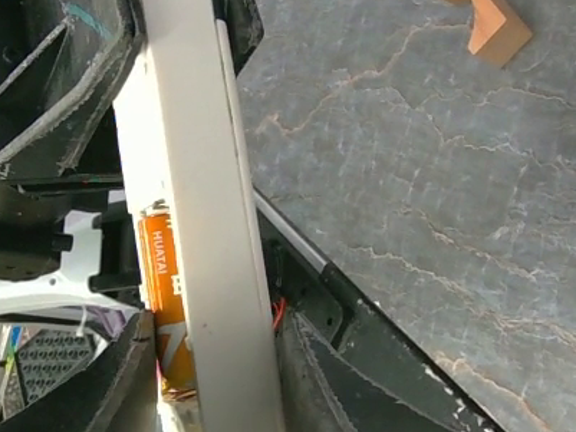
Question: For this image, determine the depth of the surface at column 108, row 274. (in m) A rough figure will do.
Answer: roughly 0.42 meters

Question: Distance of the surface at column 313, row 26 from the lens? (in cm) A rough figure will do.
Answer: roughly 55 centimeters

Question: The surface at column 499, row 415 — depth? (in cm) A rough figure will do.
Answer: roughly 33 centimeters

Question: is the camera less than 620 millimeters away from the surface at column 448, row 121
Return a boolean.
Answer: true

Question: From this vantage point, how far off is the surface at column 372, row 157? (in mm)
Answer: roughly 455 millimeters

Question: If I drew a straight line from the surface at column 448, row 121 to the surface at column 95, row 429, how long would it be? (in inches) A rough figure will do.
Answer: roughly 14 inches

